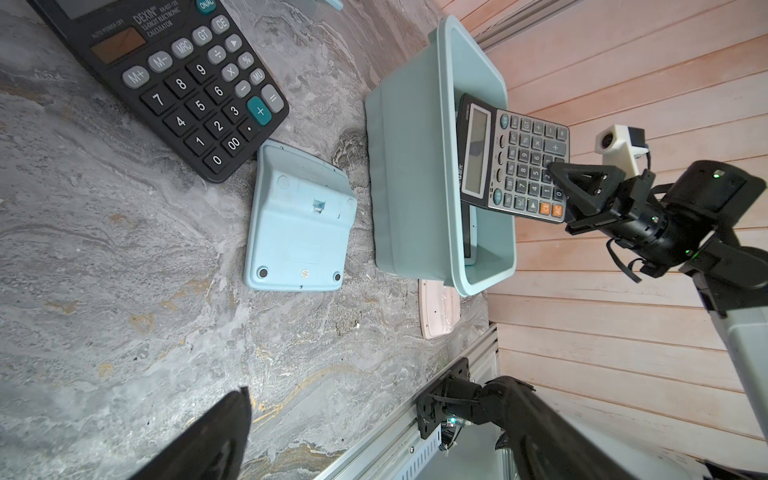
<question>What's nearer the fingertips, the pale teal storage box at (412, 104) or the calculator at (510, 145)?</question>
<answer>the pale teal storage box</answer>
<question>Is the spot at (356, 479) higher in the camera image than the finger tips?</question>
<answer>no</answer>
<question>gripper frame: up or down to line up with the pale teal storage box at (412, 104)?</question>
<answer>up</answer>
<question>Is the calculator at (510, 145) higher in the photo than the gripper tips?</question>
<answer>yes</answer>
